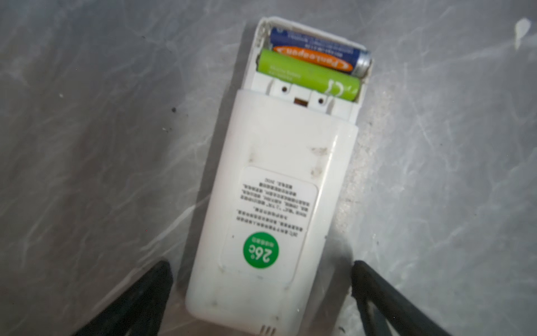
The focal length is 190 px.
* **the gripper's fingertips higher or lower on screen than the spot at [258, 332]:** higher
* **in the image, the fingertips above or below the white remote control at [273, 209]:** below
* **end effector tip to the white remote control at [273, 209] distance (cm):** 3.8
